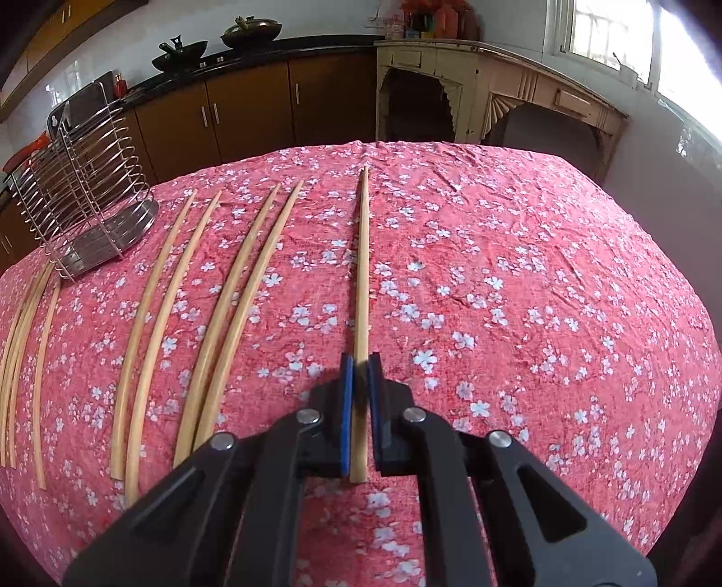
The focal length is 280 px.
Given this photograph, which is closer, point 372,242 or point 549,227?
point 372,242

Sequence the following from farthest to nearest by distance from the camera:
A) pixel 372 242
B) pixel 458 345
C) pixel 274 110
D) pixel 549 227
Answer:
1. pixel 274 110
2. pixel 549 227
3. pixel 372 242
4. pixel 458 345

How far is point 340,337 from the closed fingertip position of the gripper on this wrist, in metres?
0.02

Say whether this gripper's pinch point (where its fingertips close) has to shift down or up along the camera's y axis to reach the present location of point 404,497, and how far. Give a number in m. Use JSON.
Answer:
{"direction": "down", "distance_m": 0.046}

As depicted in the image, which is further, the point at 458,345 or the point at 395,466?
the point at 458,345

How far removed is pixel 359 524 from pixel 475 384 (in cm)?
8.4

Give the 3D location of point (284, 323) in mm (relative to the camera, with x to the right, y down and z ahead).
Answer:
(-40, 15, 144)

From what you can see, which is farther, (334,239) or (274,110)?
(274,110)

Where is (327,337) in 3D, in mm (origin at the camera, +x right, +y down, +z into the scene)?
(-16, 22, 139)

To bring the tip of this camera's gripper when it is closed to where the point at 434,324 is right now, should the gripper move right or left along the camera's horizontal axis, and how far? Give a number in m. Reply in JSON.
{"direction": "right", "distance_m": 0.039}

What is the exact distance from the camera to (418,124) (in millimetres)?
905

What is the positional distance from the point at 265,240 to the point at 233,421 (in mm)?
126

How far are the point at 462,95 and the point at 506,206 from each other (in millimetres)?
480

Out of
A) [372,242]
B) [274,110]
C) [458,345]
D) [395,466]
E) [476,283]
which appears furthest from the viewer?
[274,110]

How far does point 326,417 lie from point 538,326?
0.448ft

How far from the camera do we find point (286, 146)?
1.17 m

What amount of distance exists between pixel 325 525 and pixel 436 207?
9.10 inches

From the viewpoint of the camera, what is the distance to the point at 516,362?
0.13 m

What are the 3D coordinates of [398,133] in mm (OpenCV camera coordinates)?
(146, -614, 924)

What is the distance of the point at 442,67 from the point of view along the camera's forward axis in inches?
20.42

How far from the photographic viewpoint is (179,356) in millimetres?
128

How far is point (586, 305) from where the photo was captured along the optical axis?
154mm

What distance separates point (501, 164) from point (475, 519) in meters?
0.38

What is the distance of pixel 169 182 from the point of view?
0.26m

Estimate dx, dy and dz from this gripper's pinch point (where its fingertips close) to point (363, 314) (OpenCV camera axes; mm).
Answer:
(1, -26, 17)

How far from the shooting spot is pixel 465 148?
12.69 inches

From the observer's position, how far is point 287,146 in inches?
46.28
